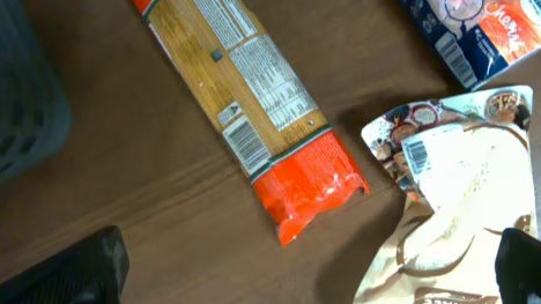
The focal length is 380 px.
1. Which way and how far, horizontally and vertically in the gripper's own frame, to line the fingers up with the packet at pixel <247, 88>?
5.6 centimetres left, 4.4 centimetres down.
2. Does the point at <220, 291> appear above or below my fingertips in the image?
Below.
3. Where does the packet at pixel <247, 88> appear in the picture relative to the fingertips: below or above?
Above.
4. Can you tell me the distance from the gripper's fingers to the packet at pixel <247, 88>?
Roughly 23.3 centimetres.
